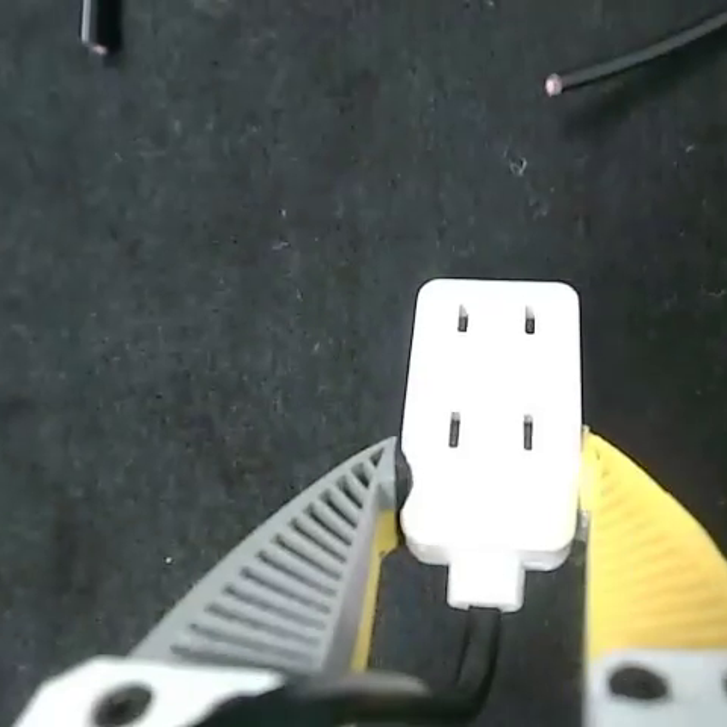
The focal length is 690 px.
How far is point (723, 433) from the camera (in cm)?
20.4
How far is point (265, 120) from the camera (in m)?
0.21
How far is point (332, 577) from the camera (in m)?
0.09
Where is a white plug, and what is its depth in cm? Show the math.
Pixel: (494, 400)
Opposite edges: (401, 442), (578, 447)
Span in pixels = √((578 - 401)² + (447 - 442)²) = 177 px
Real span ≈ 3.3 cm
Depth = focal length × real span / span in pixels = 690 × 3.3 / 177 = 12.9 cm
